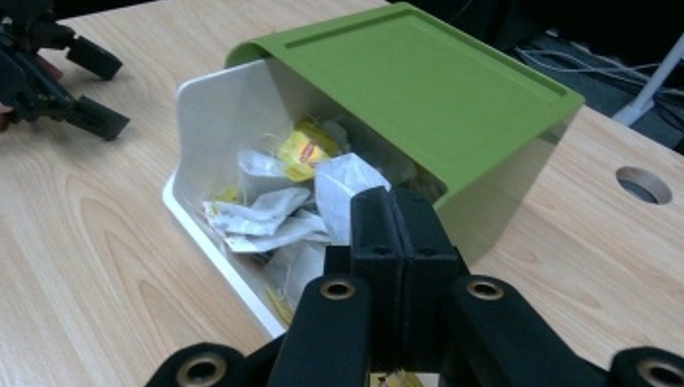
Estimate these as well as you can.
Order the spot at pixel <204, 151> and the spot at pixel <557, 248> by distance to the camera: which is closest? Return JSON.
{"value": "spot at pixel <204, 151>"}
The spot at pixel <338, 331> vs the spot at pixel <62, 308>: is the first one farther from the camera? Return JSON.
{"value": false}
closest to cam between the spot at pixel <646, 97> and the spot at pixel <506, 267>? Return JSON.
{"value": "spot at pixel <506, 267>"}
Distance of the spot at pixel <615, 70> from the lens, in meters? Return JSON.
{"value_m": 1.890}
